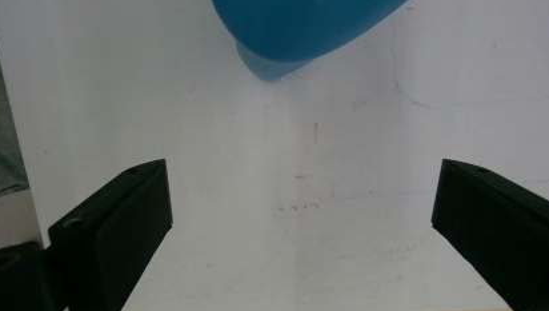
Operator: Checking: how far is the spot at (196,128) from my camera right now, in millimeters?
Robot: 234 millimeters
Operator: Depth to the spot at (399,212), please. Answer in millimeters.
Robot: 254 millimeters
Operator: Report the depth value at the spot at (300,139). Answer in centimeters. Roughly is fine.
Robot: 24 centimeters
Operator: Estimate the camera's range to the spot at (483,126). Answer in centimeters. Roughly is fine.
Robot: 24 centimeters
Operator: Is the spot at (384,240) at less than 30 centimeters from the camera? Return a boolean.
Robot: True
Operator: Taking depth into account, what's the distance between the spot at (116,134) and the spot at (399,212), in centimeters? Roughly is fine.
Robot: 25 centimeters
